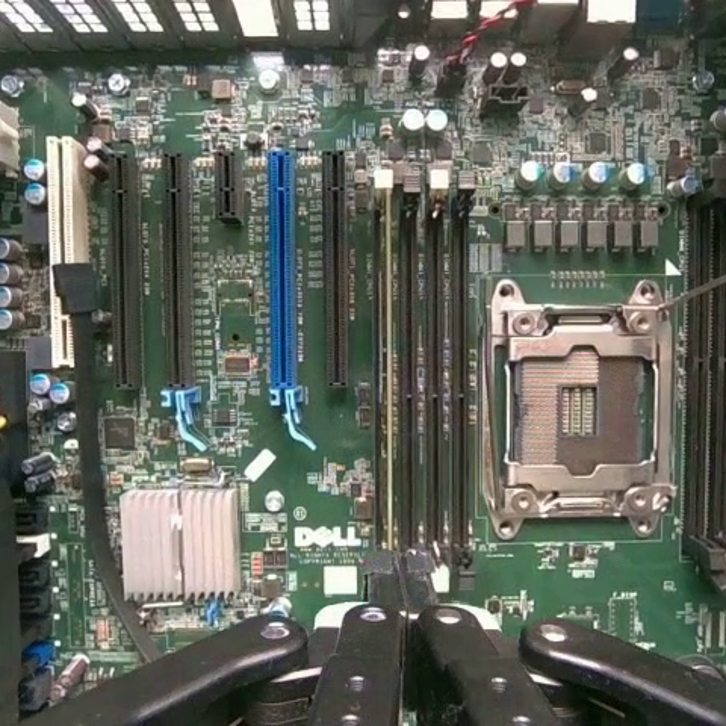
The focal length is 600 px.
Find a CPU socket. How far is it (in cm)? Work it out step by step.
Location: (577, 400)
Endpoints: (577, 306), (580, 518)
Size in pixels = sqrt((580 - 577)^2 + (518 - 306)^2) = 212 px
True size ≈ 8.4 cm
Depth = focal length * true size / size in pixels = 600 * 8.4 / 212 = 23.8 cm
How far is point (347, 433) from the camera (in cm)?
24.0
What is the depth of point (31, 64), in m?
0.23
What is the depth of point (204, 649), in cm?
9.4
